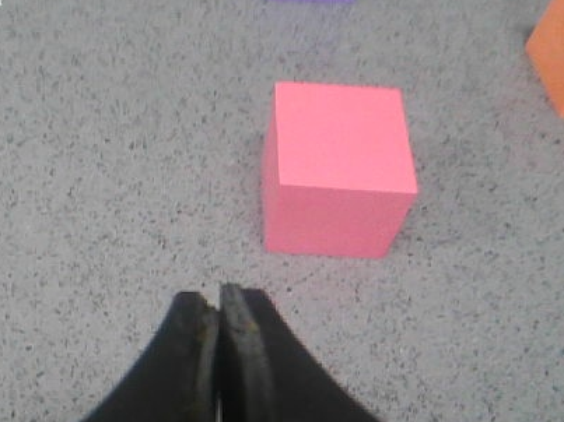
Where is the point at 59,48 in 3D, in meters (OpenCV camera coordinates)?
(-0.133, -0.098, 0.398)

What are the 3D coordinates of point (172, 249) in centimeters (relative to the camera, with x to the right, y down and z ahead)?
(-5.4, 1.9, 33.5)

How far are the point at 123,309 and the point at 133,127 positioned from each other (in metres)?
0.11

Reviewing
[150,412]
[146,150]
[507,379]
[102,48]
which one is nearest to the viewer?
[150,412]

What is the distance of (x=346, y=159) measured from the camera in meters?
0.30

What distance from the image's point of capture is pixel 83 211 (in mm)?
339

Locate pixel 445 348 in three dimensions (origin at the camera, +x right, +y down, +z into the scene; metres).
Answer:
(0.075, 0.063, 0.330)

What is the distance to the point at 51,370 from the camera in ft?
0.96

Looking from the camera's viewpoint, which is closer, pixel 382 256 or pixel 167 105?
pixel 382 256

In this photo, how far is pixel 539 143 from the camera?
410mm

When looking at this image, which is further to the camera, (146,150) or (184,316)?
(146,150)

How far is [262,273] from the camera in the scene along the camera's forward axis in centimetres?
33.6

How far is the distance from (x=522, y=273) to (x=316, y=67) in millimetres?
165

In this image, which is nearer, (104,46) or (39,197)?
(39,197)

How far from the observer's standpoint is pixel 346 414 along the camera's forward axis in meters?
0.08

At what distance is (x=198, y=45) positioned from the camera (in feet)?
1.36

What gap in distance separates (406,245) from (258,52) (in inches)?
5.97

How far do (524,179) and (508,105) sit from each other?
55 mm

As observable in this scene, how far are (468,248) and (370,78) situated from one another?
0.398 ft

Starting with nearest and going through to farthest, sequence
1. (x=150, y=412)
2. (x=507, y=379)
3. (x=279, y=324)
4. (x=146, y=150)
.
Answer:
(x=150, y=412) → (x=279, y=324) → (x=507, y=379) → (x=146, y=150)

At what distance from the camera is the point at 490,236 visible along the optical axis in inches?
14.51

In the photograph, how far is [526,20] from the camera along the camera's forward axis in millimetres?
471

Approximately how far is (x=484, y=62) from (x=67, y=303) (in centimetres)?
29.4
